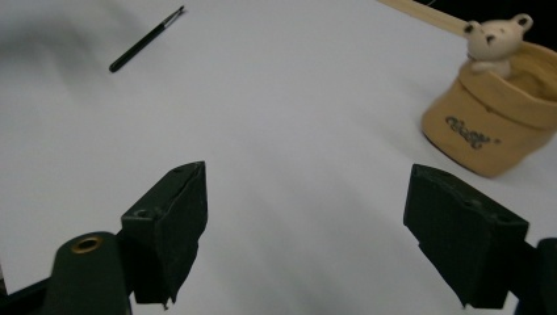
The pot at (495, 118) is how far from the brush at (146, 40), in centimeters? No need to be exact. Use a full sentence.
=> The brush at (146, 40) and the pot at (495, 118) sit about 37 cm from each other.
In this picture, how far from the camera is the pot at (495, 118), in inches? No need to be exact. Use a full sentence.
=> In camera coordinates, the pot at (495, 118) has a depth of 8 in.
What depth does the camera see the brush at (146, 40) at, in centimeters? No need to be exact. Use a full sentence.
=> The distance between the lens and the brush at (146, 40) is 35 cm.
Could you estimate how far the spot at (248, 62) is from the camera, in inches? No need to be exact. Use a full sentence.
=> Measured from the camera, the spot at (248, 62) is 13 in away.
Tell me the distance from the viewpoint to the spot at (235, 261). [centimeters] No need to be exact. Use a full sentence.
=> The z-distance from the camera to the spot at (235, 261) is 18 cm.
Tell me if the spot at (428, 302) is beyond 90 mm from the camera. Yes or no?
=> Yes
